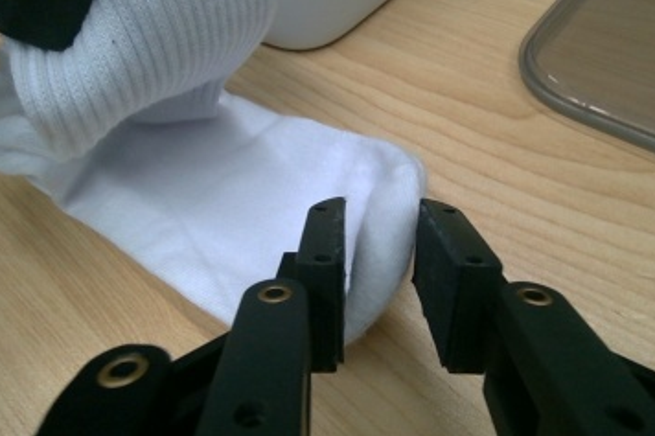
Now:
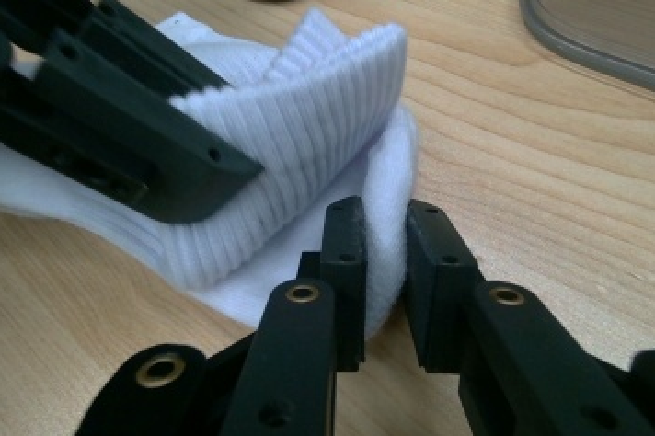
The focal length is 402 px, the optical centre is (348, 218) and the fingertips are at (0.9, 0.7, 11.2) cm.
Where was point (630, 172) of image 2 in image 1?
[615, 219]
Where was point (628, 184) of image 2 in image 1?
[614, 230]
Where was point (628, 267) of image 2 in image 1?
[613, 305]
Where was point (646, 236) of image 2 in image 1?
[630, 277]
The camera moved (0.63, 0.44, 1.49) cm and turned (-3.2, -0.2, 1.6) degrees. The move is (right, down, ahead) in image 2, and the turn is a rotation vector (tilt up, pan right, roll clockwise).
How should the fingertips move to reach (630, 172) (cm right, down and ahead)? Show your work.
Match in image 1: (615, 219)
Lens distortion: small
Without the rotation = (615, 219) rotated by (3.2, 0.2, -1.6) degrees = (617, 189)
Disparity in y = 189 − 172 = 17 px
Pixels from centre = 189 − 218 = -29 px
Depth = (focal length × move down − pixels from centre × move ahead) ÷ disparity = (402 × 0.44 − (-29) × 1.49) ÷ 17 = (176.88 − (-43.21)) ÷ 17 = 220.09 ÷ 17 = 12.9 cm
Right of the camera = (x − centre x) × depth ÷ focal length = (630 − 348) × 12.9 ÷ 402 = 9.0 cm
Down from the camera = (y − centre y) × depth ÷ focal length = (172 − 218) × 12.9 ÷ 402 = -1.5 cm
Offset = (right, down, depth) − fingertips = (9.0, -1.5, 12.9) − (0.9, 0.7, 11.2) = (8.1, -2.2, 1.7) cm
Between the fingers? no
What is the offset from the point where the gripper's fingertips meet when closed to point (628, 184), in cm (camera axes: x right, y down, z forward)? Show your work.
Match in image 1: (614, 230)
Lens distortion: small
Without the rotation = (614, 230) rotated by (3.2, 0.2, -1.6) degrees = (616, 200)
Disparity in y = 200 − 184 = 16 px
Pixels from centre = 200 − 218 = -18 px
Depth = (focal length × move down − pixels from centre × move ahead) ÷ disparity = (402 × 0.44 − (-18) × 1.49) ÷ 16 = (176.88 − (-26.82)) ÷ 16 = 203.7 ÷ 16 = 12.7 cm
Right of the camera = (x − centre x) × depth ÷ focal length = (628 − 348) × 12.7 ÷ 402 = 8.8 cm
Down from the camera = (y − centre y) × depth ÷ focal length = (184 − 218) × 12.7 ÷ 402 = -1.1 cm
Offset = (right, down, depth) − fingertips = (8.8, -1.1, 12.7) − (0.9, 0.7, 11.2) = (7.9, -1.8, 1.5) cm
Between the fingers? no
